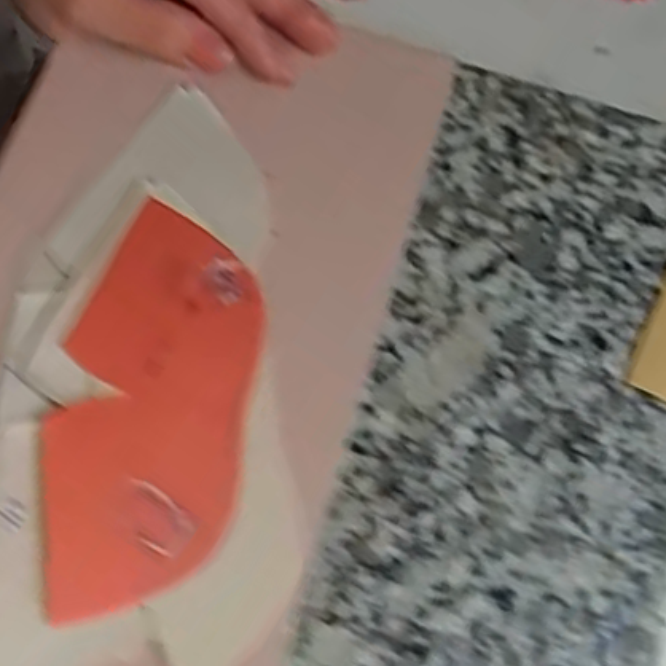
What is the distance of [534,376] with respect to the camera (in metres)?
0.349

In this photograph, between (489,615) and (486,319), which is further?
(486,319)

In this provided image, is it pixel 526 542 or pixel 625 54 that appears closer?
pixel 526 542

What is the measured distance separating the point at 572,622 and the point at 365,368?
0.370 feet

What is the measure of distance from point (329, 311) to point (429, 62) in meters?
0.123

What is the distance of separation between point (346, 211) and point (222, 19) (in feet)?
0.293

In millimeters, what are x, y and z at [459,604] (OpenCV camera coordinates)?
(43, 93, 315)

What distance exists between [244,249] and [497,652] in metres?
0.169

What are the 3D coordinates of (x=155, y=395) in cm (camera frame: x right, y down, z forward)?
(-6.2, 2.2, 31.9)

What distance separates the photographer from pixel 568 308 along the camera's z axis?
1.186ft

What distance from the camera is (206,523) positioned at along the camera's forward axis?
310mm

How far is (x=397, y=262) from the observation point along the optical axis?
360mm

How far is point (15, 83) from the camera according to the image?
3.940 feet

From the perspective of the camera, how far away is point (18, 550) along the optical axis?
0.977 feet

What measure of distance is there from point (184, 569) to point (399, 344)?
114 mm

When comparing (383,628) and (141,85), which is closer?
(383,628)

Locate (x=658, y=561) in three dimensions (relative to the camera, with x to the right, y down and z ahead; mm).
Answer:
(114, 80, 329)

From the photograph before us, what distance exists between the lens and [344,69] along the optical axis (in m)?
0.384

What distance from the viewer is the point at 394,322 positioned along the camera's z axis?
1.151ft

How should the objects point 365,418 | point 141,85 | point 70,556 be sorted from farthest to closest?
point 141,85 > point 365,418 > point 70,556

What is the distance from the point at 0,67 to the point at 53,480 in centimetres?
103.8

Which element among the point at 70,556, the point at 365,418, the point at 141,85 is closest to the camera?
the point at 70,556

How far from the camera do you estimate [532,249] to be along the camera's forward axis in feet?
1.205
